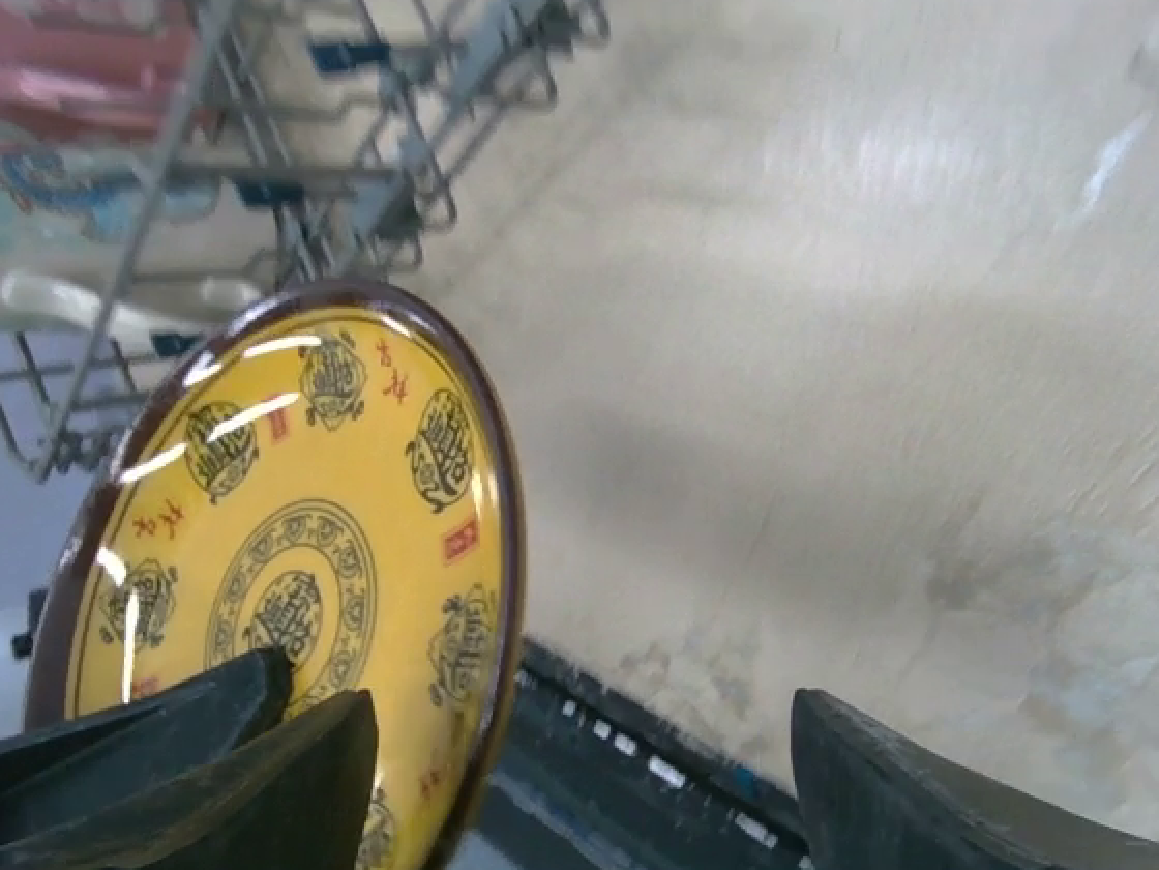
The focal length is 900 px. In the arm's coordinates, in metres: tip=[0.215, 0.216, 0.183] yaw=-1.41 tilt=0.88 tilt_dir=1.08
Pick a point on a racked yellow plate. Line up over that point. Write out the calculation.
Racked yellow plate: pixel (303, 523)
Going straight down, the gripper lands at: (982, 494)
Error right in the image: about -0.082 m
Error up in the image: about 0.014 m (measured parallel to the ground, though from here the point appears below the landing spot)
Image right, in the arm's axes = (cos(yaw), sin(yaw)) = (cos(-1.41), sin(-1.41)) = (0.160, -0.987)
Image up, in the arm's axes = (-sin(yaw), cos(yaw)) = (0.987, 0.160)
Move = error right * image right + error up * image up = -0.082 * (0.160, -0.987) + 0.014 * (0.987, 0.160) = (0.001, 0.083) m
New position = tip + move = (0.215, 0.216) + (0.001, 0.083) = (0.216, 0.299) m
Distance to move = sqrt(0.001^2 + 0.083^2) = 0.083 m
Lined up to begin with (within 0.02 m)? 0.083 >= 0.02, so no
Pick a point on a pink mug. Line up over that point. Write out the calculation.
Pink mug: pixel (46, 50)
Going straight down, the gripper lands at: (982, 494)
Error right in the image: about -0.379 m
Error up in the image: about 0.160 m
Image right, in the arm's axes = (cos(yaw), sin(yaw)) = (cos(-1.41), sin(-1.41)) = (0.160, -0.987)
Image up, in the arm's axes = (-sin(yaw), cos(yaw)) = (0.987, 0.160)
Move = error right * image right + error up * image up = -0.379 * (0.160, -0.987) + 0.160 * (0.987, 0.160) = (0.097, 0.400) m
New position = tip + move = (0.215, 0.216) + (0.097, 0.400) = (0.312, 0.616) m
Distance to move = sqrt(0.097^2 + 0.400^2) = 0.412 m
Lined up to begin with (within 0.02 m)? 0.412 >= 0.02, so no
